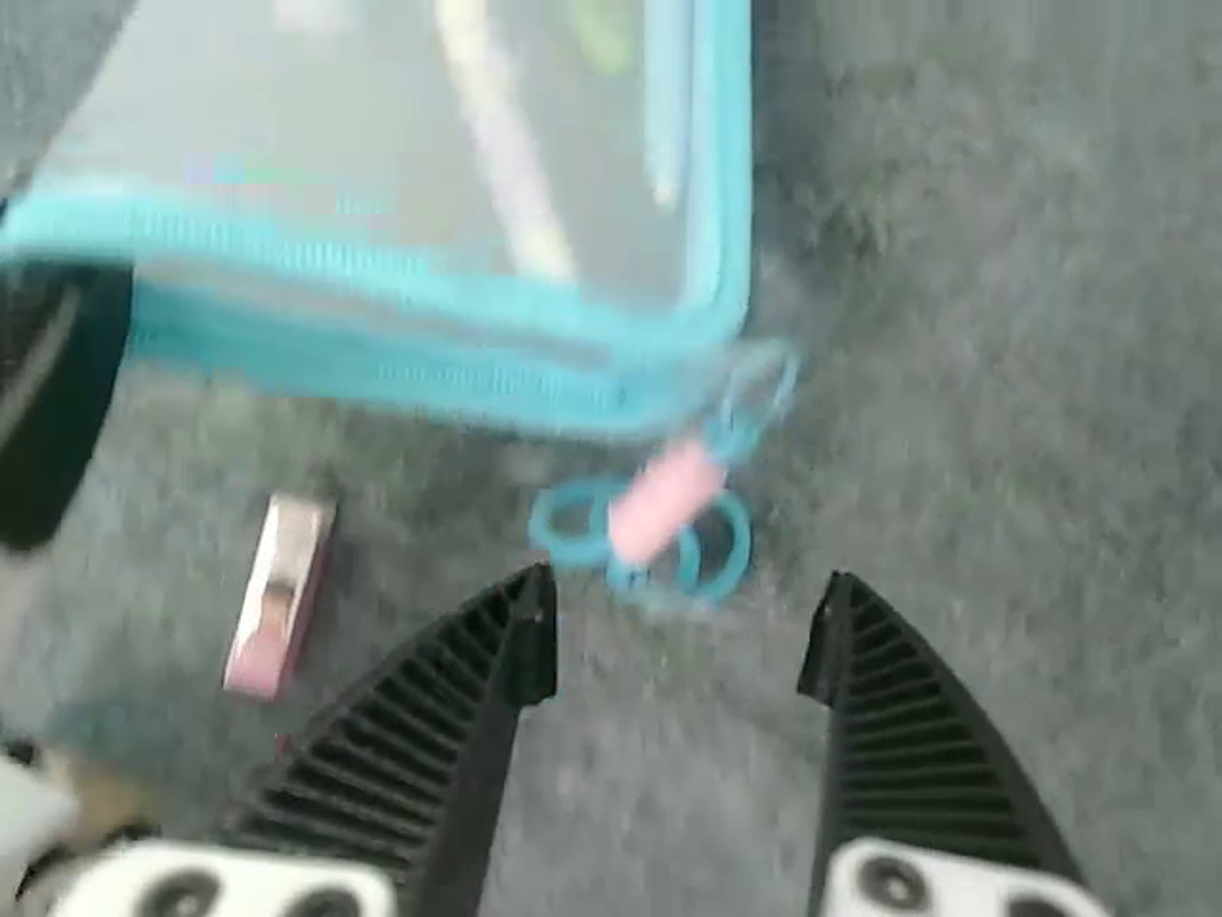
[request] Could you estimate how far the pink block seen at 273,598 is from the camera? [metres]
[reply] 0.250 m
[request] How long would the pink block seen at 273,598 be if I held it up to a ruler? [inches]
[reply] 2.4 in
